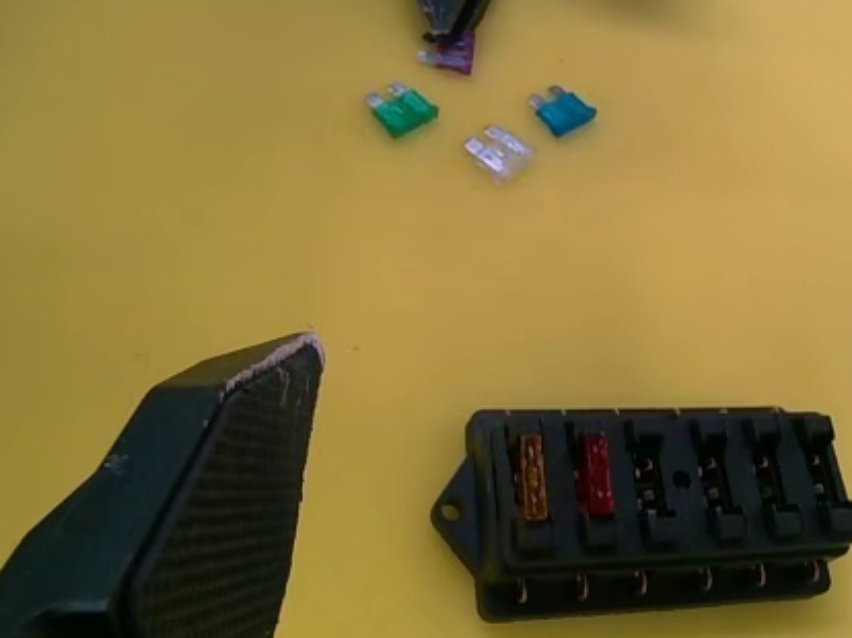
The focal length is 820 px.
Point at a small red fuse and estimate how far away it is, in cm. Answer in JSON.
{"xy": [531, 443], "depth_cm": 18.3}
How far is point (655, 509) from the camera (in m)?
0.18
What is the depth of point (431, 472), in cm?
19.9
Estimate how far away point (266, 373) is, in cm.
8.5
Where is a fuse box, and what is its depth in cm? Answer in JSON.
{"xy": [573, 511], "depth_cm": 18.0}
